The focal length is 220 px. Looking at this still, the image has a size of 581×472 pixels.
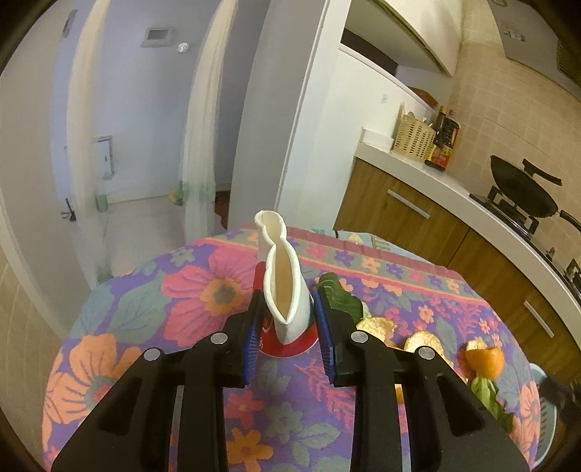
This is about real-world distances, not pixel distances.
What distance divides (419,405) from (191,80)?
1.94m

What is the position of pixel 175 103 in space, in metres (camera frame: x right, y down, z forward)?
(-0.886, -1.054, 1.314)

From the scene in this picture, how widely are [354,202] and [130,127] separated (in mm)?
1691

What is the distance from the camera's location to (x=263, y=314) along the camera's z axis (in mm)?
104

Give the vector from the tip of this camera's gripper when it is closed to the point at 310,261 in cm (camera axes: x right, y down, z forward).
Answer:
(2.5, -0.9, 14.1)

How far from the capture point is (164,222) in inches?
56.83

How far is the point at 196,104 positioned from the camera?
0.57m

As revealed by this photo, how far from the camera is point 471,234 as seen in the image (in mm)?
391

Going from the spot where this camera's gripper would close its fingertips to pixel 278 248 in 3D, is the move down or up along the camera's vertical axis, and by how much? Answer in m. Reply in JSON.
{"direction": "up", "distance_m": 0.031}

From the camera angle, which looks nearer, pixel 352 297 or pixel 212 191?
pixel 352 297

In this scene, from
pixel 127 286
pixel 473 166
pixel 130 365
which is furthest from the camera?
pixel 473 166

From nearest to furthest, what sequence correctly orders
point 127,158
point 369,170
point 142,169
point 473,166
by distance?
point 369,170
point 473,166
point 127,158
point 142,169

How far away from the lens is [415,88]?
27.11 inches

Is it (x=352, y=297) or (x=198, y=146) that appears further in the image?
(x=198, y=146)

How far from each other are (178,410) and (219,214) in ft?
5.15

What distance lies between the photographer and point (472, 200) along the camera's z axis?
15.73 inches

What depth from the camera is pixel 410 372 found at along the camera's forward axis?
0.06m

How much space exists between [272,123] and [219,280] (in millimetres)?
471

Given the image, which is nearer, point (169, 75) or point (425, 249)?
point (425, 249)

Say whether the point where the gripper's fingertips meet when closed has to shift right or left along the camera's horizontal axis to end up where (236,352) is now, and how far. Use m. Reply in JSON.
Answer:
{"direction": "left", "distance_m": 0.019}

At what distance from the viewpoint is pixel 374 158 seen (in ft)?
1.90

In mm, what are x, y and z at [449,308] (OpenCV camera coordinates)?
(217, 93, 239)

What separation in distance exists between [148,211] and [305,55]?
5.376 ft

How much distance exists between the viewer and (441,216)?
0.45 meters

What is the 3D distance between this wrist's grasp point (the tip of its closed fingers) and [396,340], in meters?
0.14

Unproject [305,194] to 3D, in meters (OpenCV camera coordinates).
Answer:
(0.043, -0.129, 0.615)

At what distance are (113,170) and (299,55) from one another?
171.6cm
